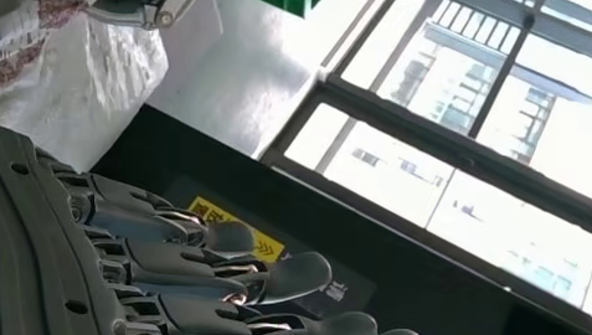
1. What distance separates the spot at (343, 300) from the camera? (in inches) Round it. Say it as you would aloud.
seventeen inches
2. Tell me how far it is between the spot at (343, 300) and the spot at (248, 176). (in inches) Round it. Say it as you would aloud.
six inches
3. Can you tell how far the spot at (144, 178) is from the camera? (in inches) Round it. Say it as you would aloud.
twenty inches
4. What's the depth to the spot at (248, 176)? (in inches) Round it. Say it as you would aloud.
twenty inches
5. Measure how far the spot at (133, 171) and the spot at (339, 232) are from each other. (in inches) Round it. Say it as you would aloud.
eight inches
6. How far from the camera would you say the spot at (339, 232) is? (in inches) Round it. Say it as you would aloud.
eighteen inches
